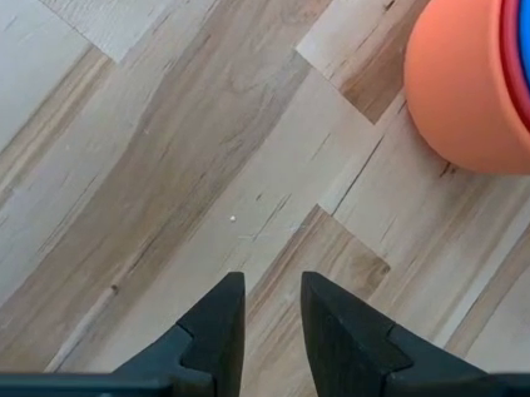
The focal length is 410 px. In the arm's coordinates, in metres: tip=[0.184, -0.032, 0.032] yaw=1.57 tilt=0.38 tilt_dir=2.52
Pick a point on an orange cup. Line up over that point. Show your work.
Orange cup: at (470, 125)
Going straight down, the gripper lands at: (240, 266)
Offset right in the picture: about 0.070 m
Offset up in the picture: about 0.050 m
Picture right, in the arm's axes = (cos(yaw), sin(yaw)) = (cos(1.57), sin(1.57)) = (0.001, 1.000)
Picture up, in the arm's axes = (-sin(yaw), cos(yaw)) = (-1.000, 0.001)
Move = offset right * picture right + offset up * picture up = 0.070 * (0.001, 1.000) + 0.050 * (-1.000, 0.001) = (-0.050, 0.070) m
Target = tip + move = (0.184, -0.032) + (-0.050, 0.070) = (0.134, 0.038) m
Length of the move = sqrt((-0.050)^2 + 0.070^2) = 0.086 m
Lined up already (within 0.02 m)? 0.086 >= 0.02, so no
